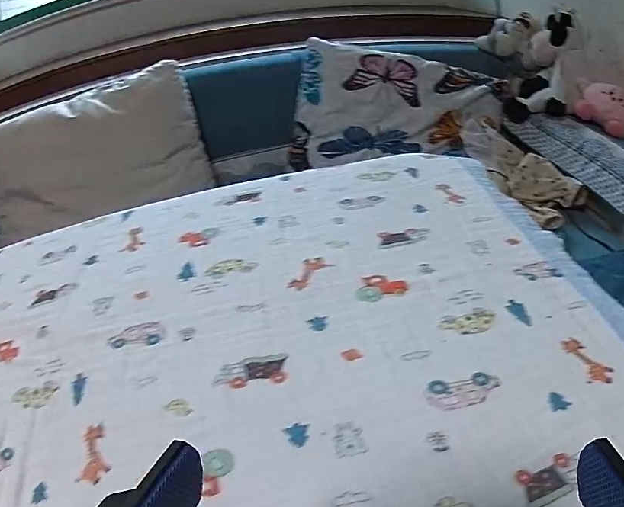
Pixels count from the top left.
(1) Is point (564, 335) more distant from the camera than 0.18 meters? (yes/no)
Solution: yes
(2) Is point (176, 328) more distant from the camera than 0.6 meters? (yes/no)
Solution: no
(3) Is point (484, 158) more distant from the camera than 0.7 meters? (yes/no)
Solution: yes
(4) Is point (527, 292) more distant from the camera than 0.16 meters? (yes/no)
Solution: yes
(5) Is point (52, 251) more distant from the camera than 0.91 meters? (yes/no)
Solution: no
